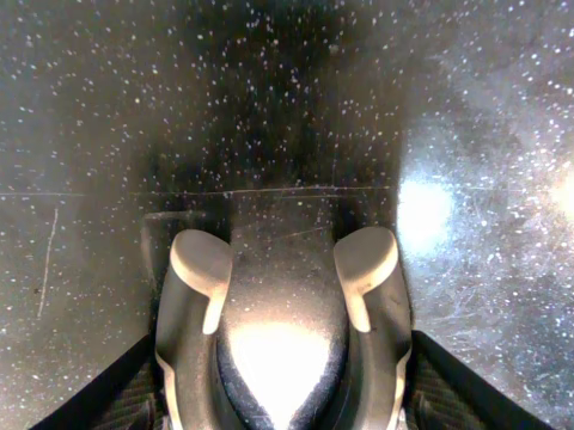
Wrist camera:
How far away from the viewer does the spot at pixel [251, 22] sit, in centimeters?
6.6 centimeters
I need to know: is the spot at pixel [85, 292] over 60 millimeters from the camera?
yes
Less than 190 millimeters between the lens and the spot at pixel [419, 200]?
yes
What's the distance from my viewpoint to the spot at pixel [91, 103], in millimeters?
69 millimeters
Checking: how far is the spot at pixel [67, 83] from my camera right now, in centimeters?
6.8 centimeters
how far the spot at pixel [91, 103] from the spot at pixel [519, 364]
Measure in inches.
4.8 inches
